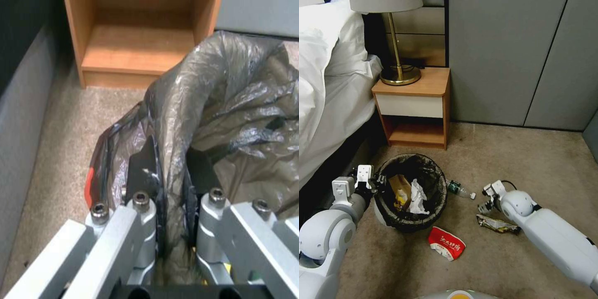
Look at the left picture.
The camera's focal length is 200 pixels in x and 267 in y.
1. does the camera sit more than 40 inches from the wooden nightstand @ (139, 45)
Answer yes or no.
No.
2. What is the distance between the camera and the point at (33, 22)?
About 18.2 inches.
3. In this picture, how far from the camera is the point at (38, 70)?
About 21.3 inches.
